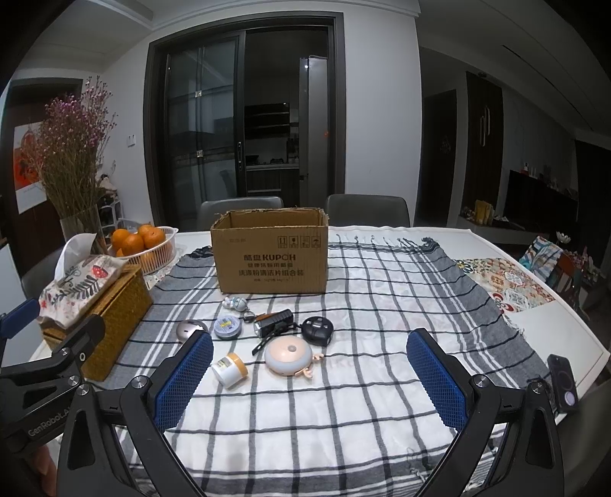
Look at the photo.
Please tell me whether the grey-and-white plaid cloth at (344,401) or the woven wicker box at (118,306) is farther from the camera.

The woven wicker box.

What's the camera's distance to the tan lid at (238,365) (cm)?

29.1 centimetres.

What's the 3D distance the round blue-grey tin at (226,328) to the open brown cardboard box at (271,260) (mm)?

158 millimetres.

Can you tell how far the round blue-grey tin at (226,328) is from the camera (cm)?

37.8 centimetres.

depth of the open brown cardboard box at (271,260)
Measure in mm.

460 millimetres.

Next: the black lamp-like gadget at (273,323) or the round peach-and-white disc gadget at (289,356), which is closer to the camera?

The round peach-and-white disc gadget.

